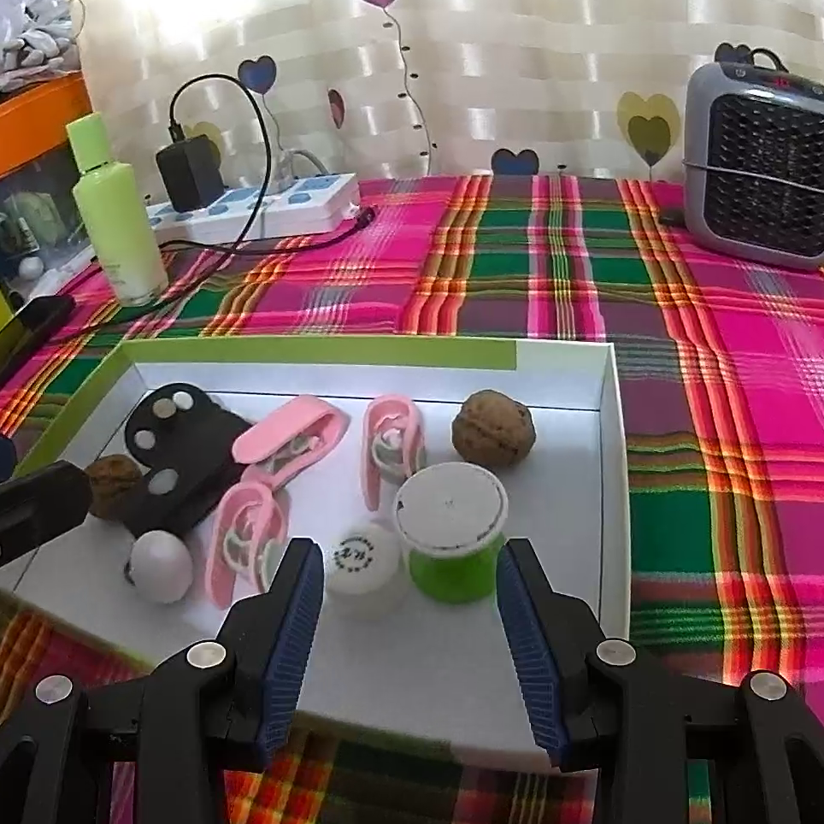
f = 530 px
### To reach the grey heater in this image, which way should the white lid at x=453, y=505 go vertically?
up

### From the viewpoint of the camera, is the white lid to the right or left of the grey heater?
left

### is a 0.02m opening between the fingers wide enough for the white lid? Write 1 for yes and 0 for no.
0

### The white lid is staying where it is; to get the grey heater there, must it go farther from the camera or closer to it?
closer

